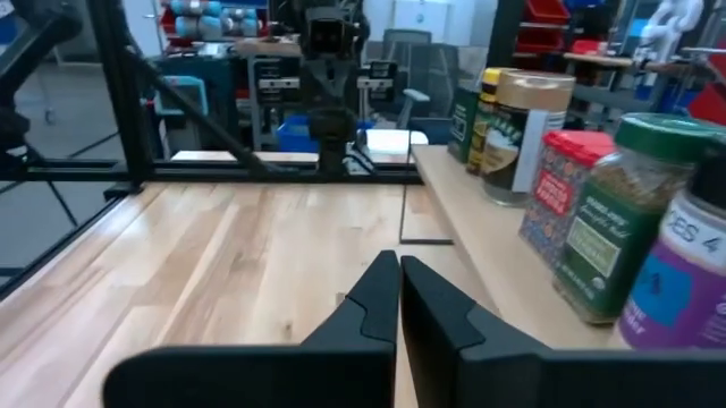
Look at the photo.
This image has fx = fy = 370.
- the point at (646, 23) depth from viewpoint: 128 in
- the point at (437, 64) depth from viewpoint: 131 in
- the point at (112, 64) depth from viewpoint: 23 in
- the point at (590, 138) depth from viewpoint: 9 in
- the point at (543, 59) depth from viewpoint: 155 in
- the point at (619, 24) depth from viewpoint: 139 in
